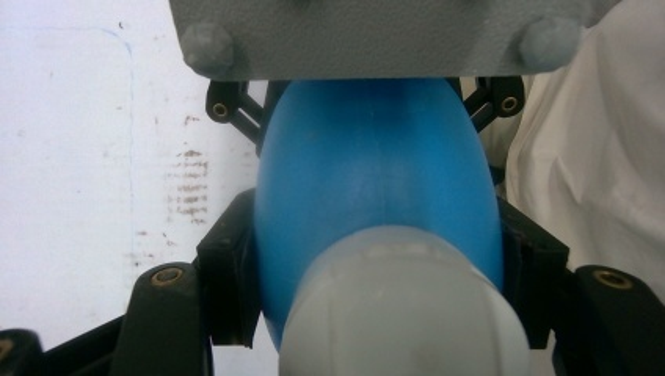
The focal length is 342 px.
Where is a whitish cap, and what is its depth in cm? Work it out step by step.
Pixel: (403, 312)
Edges: (295, 300), (503, 300)
Size in pixels = 503 − 295 = 208 px
Actual size ≈ 3.5 cm
Depth = focal length × actual size ÷ size in pixels = 342 × 3.5 ÷ 208 = 5.8 cm
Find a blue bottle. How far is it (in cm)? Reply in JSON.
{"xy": [377, 171], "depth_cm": 7.2}
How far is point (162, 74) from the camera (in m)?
0.335
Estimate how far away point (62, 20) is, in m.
0.337
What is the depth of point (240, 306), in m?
0.075
